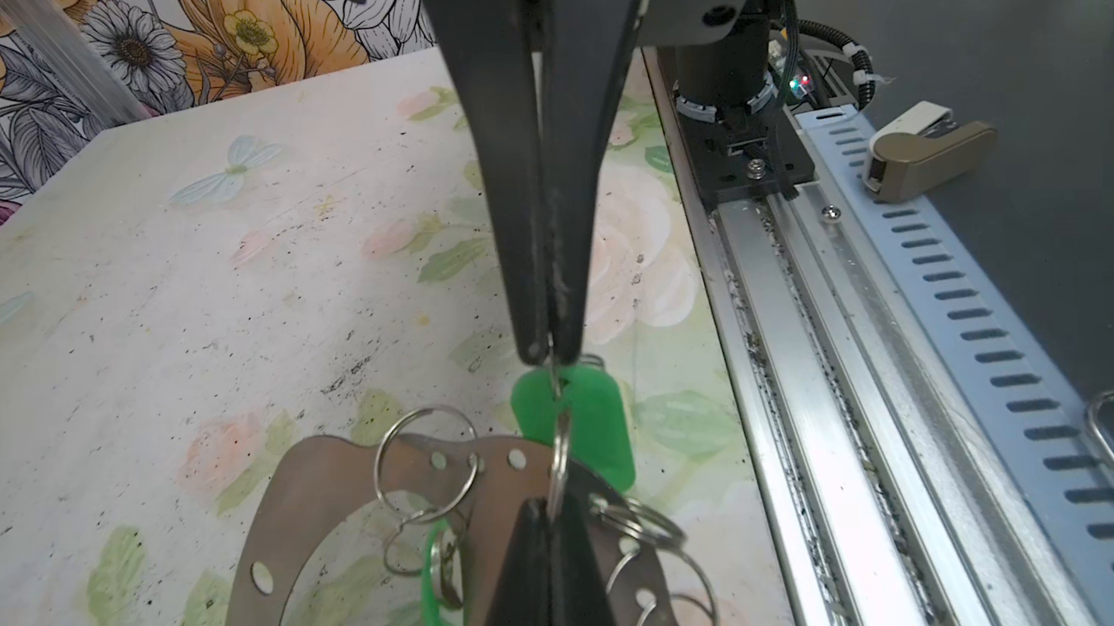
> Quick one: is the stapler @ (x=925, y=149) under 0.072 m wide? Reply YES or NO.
YES.
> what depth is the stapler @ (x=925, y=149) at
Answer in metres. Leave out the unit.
0.282
